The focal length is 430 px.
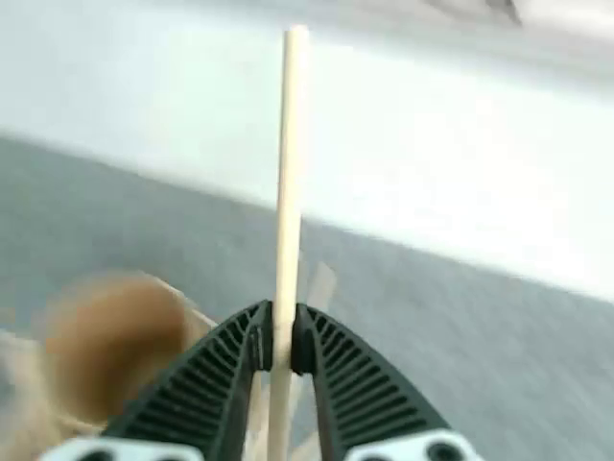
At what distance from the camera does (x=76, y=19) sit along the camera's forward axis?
0.411m

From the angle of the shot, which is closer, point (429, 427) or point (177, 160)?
point (429, 427)

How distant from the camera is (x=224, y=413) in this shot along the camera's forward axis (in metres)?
0.085

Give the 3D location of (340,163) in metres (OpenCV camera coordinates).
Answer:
(0.023, -0.069, 0.443)

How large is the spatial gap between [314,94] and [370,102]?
5.2 cm

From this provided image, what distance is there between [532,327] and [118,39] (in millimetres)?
489

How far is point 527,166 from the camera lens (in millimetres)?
381

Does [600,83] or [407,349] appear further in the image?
[407,349]

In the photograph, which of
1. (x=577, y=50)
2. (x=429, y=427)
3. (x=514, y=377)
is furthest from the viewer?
(x=514, y=377)

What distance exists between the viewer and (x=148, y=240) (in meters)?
0.463

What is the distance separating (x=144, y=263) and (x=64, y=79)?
22.3 centimetres

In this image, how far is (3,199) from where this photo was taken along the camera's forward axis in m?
0.483

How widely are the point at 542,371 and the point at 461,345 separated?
7.4 cm

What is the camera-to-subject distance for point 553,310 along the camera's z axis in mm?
442

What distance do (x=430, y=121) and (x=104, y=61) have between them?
0.329 metres

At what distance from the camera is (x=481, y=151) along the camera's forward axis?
1.257 feet

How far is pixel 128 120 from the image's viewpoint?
49.0 centimetres

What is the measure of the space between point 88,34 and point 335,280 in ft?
1.121

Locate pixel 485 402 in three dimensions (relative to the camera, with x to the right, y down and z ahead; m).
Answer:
(0.146, 0.149, 0.377)

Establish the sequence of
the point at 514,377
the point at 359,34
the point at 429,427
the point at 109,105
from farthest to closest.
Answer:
the point at 109,105 → the point at 514,377 → the point at 359,34 → the point at 429,427

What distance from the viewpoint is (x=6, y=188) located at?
1.621ft

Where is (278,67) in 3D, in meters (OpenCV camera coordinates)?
(-0.034, -0.145, 0.385)

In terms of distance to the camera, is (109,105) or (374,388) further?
(109,105)
